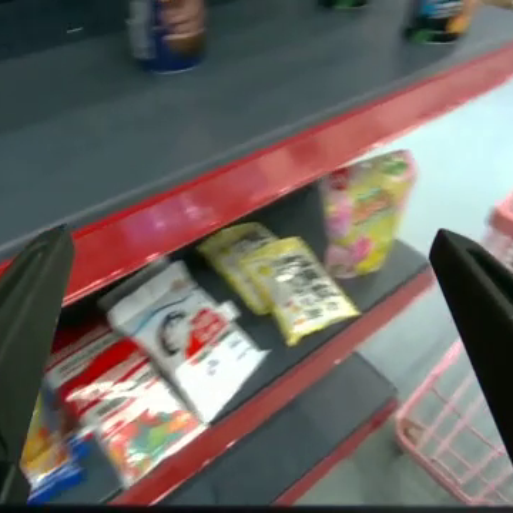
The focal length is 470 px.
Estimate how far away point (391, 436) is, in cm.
113.6
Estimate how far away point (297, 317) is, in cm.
72.8
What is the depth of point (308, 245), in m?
0.864
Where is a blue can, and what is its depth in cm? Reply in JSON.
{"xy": [168, 49], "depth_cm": 43.2}
